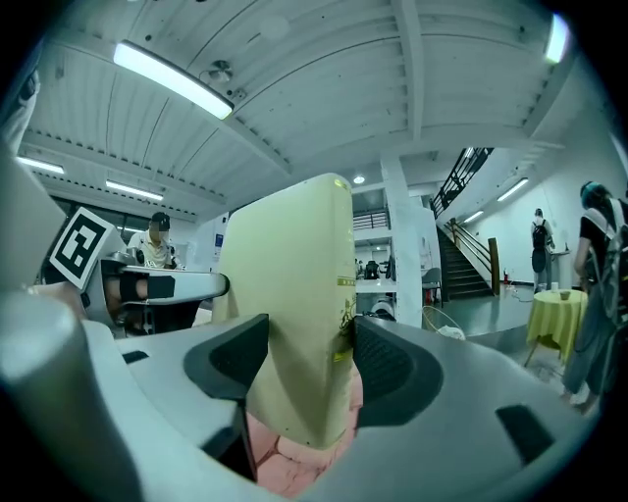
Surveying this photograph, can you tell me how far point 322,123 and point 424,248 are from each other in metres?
3.385

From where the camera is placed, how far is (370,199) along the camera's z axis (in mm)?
1364

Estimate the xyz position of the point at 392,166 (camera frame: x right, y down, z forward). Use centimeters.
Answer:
(93.6, -96.3, 150.3)

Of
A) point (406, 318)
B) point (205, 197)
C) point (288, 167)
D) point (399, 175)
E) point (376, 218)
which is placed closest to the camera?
point (406, 318)

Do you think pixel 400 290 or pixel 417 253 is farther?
pixel 417 253

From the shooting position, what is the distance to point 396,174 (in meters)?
1.464

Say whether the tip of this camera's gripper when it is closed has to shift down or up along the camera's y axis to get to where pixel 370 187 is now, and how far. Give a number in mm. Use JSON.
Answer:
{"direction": "up", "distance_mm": 562}

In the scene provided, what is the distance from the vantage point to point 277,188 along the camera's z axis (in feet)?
8.177

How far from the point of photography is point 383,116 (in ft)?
4.244

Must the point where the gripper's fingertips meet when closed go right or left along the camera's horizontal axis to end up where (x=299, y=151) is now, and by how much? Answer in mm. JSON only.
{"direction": "left", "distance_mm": 184}

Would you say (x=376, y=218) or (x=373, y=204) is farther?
(x=376, y=218)

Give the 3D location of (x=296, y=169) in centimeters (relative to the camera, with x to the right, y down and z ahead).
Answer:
(-26.0, -127.3, 223.4)

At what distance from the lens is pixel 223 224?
4.912m

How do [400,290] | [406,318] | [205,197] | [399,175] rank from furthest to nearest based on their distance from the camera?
[205,197]
[399,175]
[406,318]
[400,290]

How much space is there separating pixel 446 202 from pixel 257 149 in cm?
619.7

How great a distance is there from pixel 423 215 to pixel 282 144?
3.365 meters

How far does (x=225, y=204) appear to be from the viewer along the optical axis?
3122 millimetres

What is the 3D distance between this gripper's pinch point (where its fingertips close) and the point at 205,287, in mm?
89

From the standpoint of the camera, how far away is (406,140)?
4.715ft

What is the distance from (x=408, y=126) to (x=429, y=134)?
29.0 cm

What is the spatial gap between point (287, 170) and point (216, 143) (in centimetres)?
110.1

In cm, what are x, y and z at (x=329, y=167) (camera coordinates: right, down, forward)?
(23.5, -115.7, 197.3)

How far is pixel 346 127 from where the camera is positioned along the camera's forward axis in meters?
1.523

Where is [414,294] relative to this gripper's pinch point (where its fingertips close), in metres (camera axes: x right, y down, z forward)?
(0.971, 0.396, 1.102)

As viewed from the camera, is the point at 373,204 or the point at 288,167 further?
the point at 288,167

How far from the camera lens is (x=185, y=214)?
362.7 centimetres

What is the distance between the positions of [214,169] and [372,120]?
2.494 metres
